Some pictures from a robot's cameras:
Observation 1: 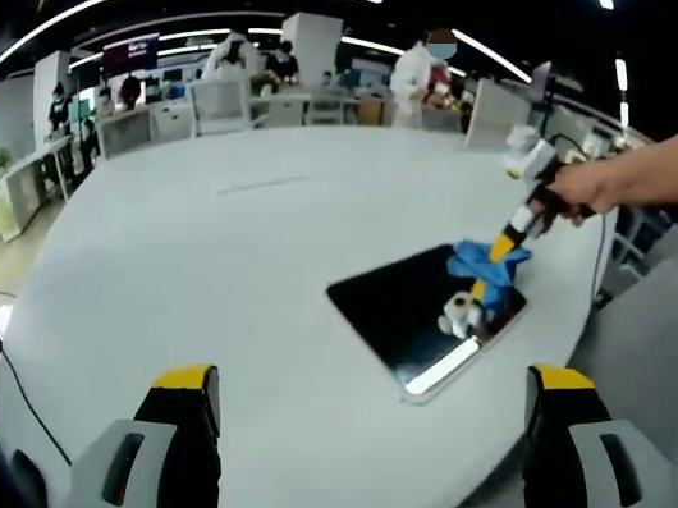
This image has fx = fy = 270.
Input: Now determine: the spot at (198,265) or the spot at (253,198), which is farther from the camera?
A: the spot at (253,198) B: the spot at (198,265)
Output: A
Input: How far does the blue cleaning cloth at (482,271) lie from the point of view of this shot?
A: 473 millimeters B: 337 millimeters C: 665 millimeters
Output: B
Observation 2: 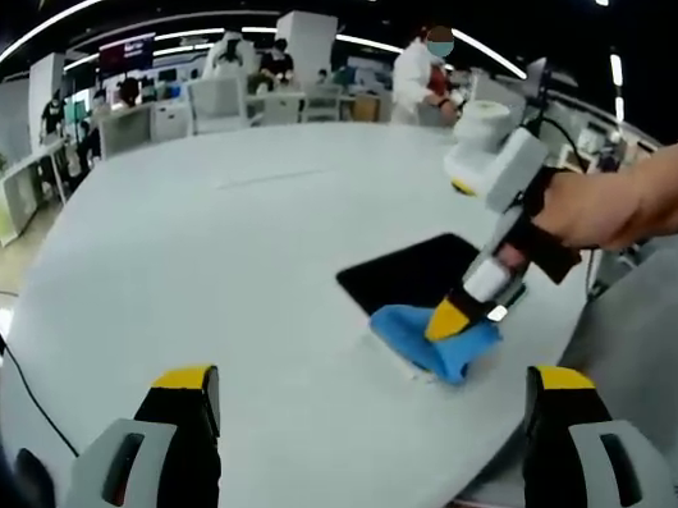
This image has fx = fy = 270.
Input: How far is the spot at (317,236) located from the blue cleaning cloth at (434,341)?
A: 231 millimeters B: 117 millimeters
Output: A
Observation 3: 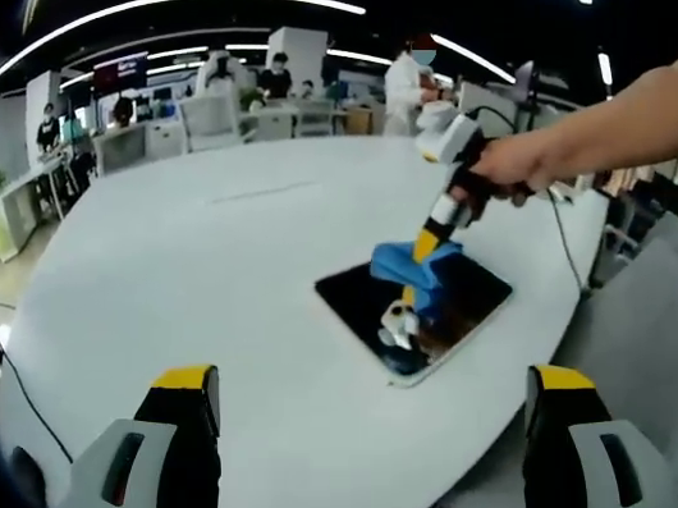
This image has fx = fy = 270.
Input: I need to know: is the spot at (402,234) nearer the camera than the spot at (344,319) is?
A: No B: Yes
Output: A
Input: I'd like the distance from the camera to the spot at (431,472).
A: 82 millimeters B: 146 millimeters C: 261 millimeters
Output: B
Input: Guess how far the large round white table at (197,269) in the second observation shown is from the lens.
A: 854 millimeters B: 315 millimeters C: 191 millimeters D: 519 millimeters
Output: B
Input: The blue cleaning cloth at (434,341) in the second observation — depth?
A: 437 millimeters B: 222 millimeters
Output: B
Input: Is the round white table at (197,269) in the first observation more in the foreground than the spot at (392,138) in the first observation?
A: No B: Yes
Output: B
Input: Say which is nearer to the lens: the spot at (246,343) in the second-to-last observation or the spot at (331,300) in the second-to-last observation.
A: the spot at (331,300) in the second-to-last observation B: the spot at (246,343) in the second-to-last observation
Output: B
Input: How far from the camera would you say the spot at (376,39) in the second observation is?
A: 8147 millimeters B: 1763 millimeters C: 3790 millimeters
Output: C
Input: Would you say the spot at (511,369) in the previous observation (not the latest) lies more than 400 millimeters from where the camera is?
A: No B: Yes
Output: A
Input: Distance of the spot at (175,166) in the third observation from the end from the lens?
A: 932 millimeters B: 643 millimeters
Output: B
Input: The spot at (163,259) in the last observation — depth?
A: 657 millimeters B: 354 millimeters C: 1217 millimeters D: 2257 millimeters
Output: B
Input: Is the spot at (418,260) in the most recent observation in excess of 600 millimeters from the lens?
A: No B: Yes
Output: A
